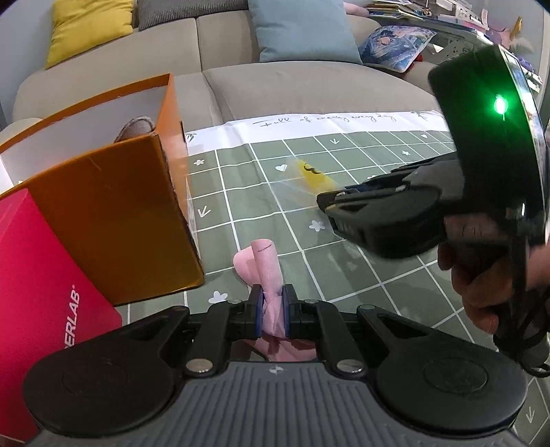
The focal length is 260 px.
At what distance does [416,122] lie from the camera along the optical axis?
41.6cm

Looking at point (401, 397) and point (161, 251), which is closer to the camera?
point (401, 397)

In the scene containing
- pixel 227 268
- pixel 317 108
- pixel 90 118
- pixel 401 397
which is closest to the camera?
pixel 401 397

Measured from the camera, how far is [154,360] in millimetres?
58

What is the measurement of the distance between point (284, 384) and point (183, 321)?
4.7 cm

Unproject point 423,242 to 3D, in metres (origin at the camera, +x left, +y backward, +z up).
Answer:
(-0.063, -0.098, -0.005)

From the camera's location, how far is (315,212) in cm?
22.9

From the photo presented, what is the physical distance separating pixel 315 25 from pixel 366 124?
2.364ft

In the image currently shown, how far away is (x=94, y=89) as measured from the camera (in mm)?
709

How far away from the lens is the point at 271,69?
0.651m

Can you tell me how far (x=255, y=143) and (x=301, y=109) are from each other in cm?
18.4

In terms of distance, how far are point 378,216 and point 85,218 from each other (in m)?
0.145

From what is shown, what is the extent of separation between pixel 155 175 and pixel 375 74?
877mm

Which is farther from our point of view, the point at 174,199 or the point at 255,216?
the point at 255,216

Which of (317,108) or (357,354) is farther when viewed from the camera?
(317,108)

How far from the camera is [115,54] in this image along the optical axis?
682 mm

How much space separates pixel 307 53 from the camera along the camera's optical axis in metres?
0.782

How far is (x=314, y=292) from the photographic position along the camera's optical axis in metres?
0.172

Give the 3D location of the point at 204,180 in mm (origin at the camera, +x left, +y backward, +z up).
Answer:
(77, -268, 54)

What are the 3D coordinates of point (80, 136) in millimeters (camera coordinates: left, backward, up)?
(240, -231, 116)

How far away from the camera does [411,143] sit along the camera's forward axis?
0.342m

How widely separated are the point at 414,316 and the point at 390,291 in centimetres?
2.6

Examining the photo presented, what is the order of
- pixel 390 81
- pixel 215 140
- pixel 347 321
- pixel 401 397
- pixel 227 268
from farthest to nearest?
pixel 390 81 → pixel 215 140 → pixel 227 268 → pixel 347 321 → pixel 401 397
